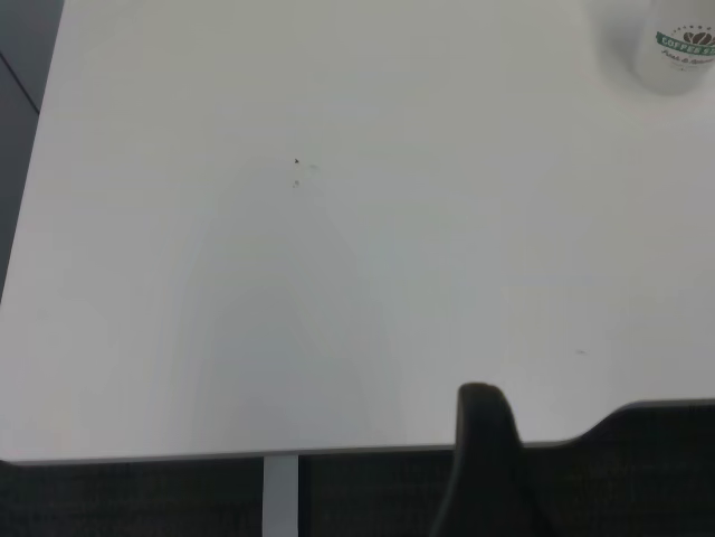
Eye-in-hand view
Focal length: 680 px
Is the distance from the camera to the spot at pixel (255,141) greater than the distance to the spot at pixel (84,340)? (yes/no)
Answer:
yes
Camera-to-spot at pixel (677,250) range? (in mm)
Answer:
524
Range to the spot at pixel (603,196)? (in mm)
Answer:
546
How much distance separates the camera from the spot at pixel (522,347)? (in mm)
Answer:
492
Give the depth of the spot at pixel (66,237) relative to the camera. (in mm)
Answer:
535
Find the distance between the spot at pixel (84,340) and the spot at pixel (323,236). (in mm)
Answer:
190
